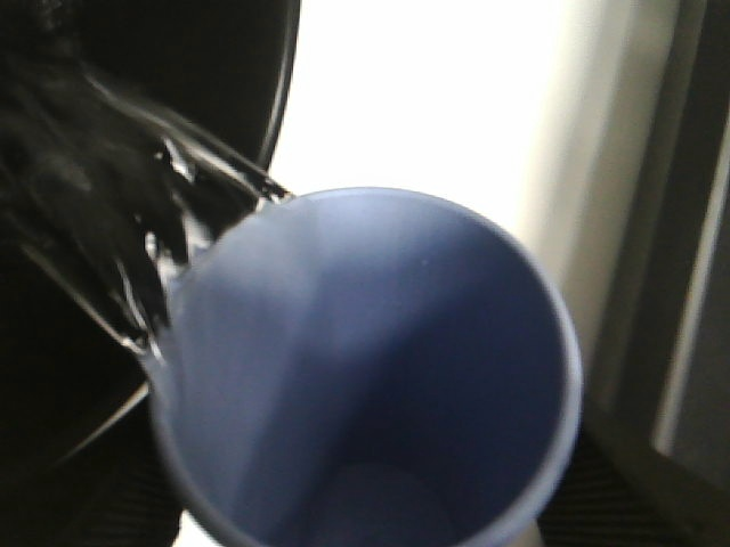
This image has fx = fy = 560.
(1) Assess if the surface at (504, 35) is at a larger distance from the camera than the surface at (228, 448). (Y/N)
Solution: Y
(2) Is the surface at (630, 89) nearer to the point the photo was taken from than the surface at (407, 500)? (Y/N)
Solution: N
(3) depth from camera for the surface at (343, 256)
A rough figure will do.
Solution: 12 centimetres
